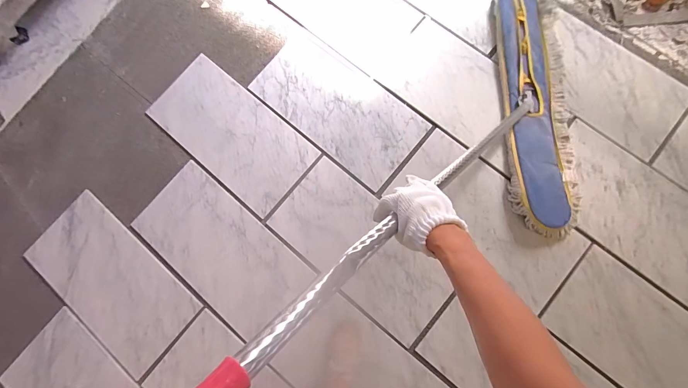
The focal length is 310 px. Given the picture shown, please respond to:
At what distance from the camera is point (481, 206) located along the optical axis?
3.330 feet

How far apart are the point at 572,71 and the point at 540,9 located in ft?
0.827

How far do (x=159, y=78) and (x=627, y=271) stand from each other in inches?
68.09

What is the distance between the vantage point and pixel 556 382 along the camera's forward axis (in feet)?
0.757

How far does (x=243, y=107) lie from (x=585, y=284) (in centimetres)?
127.1

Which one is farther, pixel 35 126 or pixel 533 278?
pixel 35 126

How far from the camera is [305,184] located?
1062mm

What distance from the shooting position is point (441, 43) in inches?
44.81

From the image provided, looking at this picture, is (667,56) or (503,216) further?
(667,56)

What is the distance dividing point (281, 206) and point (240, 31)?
0.711 m

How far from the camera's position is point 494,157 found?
1044 millimetres

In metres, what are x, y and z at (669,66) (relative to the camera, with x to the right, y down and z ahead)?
(1.194, -0.468, 1.136)

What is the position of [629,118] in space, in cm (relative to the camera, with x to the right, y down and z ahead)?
(98.0, -25.9, 106.4)

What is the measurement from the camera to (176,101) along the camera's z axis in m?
1.148

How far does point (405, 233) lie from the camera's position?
40.6cm

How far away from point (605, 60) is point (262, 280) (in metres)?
1.418

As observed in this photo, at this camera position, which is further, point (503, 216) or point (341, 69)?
point (341, 69)

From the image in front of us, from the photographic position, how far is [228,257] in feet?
3.430

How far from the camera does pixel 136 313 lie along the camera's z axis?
1026mm

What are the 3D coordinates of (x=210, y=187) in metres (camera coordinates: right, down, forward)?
(-0.467, -0.021, 1.081)

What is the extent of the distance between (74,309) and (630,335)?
1743 millimetres
